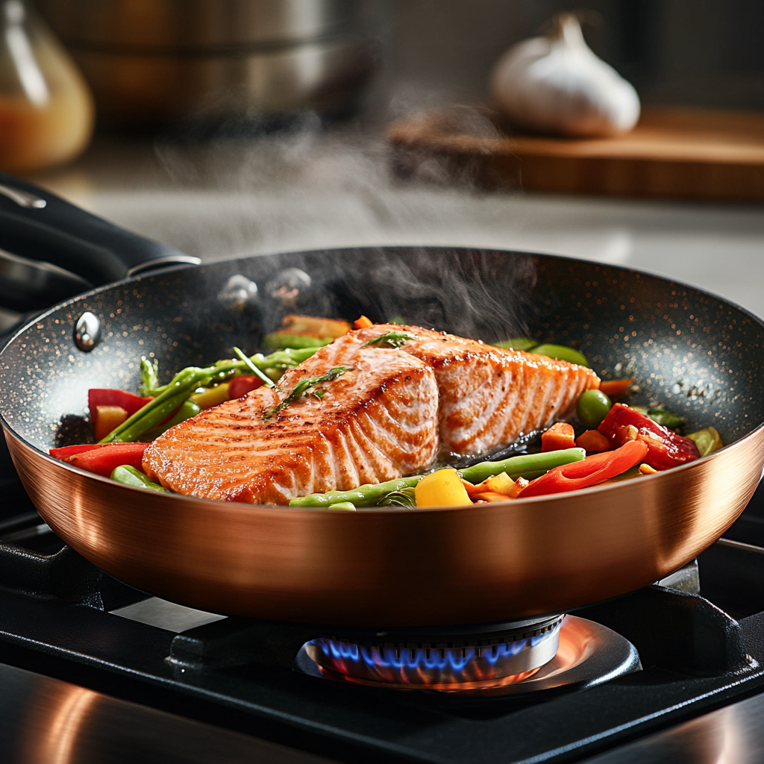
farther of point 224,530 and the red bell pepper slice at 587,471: The red bell pepper slice at 587,471.
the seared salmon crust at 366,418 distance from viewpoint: 0.479 metres.
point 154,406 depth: 0.521 metres.
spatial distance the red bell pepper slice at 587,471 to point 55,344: 0.202 metres.
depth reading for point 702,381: 0.539 metres.
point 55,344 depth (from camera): 0.540 metres.
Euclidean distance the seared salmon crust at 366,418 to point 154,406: 0.086 metres.
